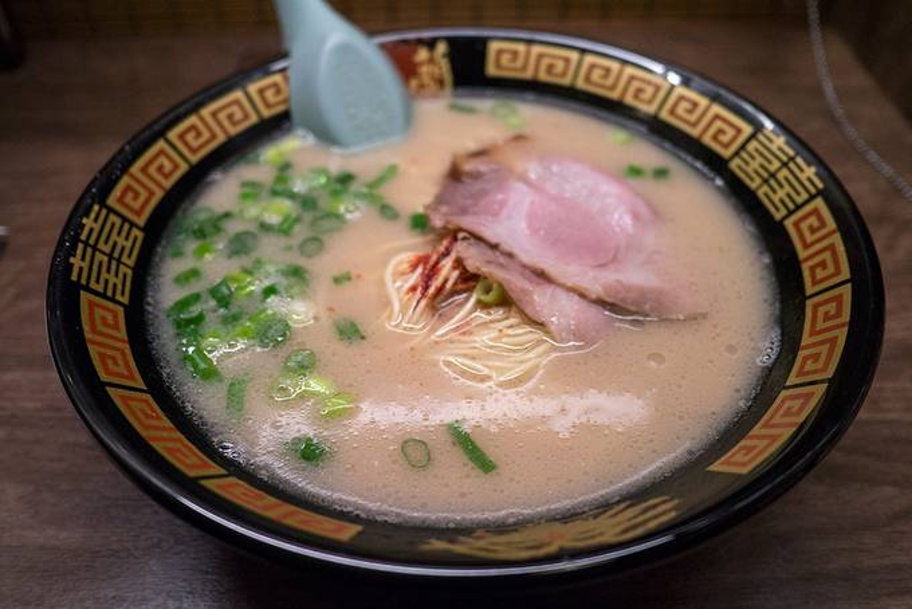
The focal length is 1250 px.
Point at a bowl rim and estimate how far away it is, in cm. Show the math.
Position in the image: (361, 564)
Opposite edges: (59, 376), (871, 369)
Span in pixels = sqrt((871 - 59)^2 + (376 - 369)^2) = 812 px
Physical span ≈ 17.7 cm
Distance = focal length * physical span / span in pixels = 1250 * 17.7 / 812 = 27.2 cm
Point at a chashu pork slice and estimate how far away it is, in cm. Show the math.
Position in the image: (565, 227)
Opposite edges: (452, 168), (702, 310)
Span in pixels = sqrt((702 - 452)^2 + (310 - 168)^2) = 288 px
Physical span ≈ 8.4 cm
Distance = focal length * physical span / span in pixels = 1250 * 8.4 / 288 = 36.5 cm
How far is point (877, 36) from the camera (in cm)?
48.7
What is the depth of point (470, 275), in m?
0.355
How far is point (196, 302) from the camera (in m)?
0.353
